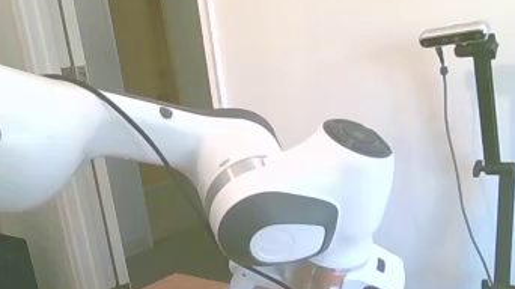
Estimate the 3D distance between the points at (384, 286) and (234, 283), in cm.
16.6
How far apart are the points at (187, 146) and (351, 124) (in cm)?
16.2
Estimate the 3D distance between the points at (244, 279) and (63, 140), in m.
0.286
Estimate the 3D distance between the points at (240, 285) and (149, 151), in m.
0.186
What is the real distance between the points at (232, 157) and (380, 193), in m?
0.140
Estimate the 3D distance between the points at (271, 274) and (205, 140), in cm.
16.4
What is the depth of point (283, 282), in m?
0.646
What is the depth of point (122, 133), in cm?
54.7
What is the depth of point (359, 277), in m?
0.602
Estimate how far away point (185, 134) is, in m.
0.583
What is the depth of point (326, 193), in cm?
53.2
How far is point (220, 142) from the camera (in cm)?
57.6
